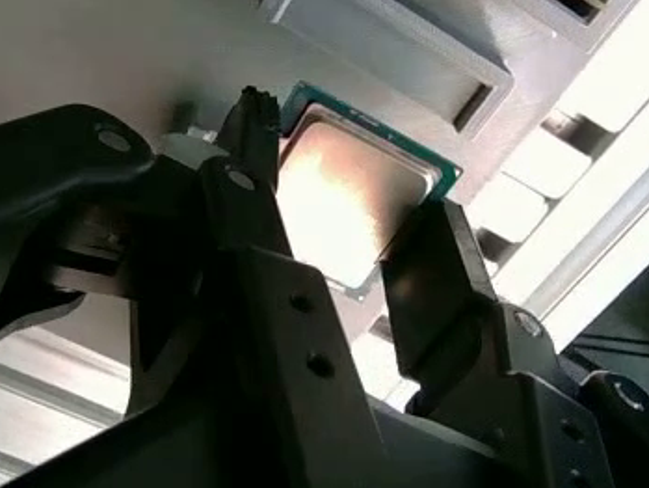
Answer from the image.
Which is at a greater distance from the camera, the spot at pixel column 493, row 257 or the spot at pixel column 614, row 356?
spot at pixel column 614, row 356
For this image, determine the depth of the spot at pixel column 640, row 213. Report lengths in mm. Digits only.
209
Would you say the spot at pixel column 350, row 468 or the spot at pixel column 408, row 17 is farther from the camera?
spot at pixel column 408, row 17
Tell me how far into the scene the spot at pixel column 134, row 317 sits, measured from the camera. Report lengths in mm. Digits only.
113
